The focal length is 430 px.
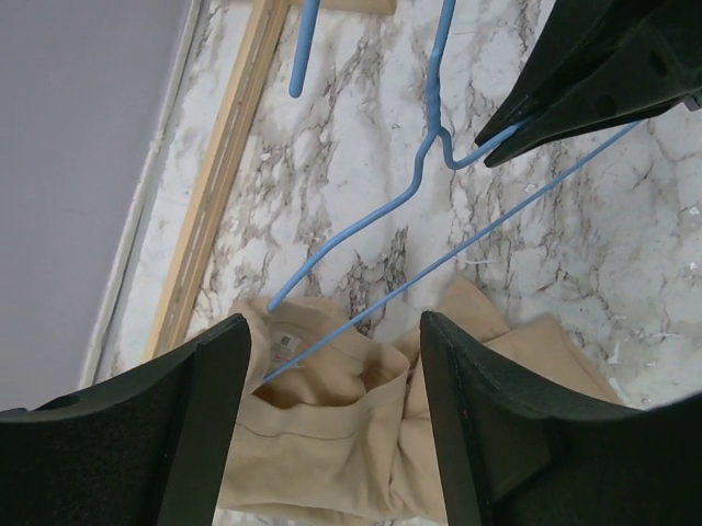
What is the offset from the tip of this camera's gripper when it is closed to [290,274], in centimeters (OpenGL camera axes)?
(-6.2, 1.2, -31.2)

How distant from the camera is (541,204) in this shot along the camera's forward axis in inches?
14.92

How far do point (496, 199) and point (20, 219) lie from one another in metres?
0.486

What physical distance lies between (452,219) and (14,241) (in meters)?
0.455

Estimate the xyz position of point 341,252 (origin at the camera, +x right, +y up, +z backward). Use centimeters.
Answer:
(-1.4, 1.7, -44.3)

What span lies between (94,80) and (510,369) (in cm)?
55.7

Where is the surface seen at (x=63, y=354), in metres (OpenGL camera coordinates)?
(-0.365, -0.107, -0.532)

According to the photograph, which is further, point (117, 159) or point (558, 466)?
point (117, 159)

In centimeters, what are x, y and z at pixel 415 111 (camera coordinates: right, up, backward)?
(6.0, 15.7, -42.8)

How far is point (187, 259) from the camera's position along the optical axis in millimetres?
468

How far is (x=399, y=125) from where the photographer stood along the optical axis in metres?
0.433

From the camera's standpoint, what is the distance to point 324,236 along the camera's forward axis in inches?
17.80

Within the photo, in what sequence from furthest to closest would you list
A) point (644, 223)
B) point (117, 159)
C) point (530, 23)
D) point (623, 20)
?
point (117, 159), point (530, 23), point (644, 223), point (623, 20)

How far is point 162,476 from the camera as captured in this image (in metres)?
0.080

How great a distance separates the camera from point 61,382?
541 millimetres

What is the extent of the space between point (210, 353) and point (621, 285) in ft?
1.161

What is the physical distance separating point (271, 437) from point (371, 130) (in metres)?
0.306

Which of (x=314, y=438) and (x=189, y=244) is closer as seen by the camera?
(x=314, y=438)

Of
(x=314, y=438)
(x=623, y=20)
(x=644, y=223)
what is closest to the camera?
(x=623, y=20)

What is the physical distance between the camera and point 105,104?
1.632 ft

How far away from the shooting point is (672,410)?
38 millimetres

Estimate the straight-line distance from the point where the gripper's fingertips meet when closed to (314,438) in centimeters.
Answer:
18.9

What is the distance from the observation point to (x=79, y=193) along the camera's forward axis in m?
0.498

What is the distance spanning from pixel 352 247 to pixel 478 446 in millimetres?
360

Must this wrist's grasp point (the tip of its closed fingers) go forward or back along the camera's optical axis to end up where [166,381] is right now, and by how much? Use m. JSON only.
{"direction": "back", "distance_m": 0.063}

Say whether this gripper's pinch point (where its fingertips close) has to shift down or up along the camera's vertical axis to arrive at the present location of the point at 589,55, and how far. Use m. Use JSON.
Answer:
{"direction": "up", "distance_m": 0.090}

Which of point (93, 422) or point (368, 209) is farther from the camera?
point (368, 209)
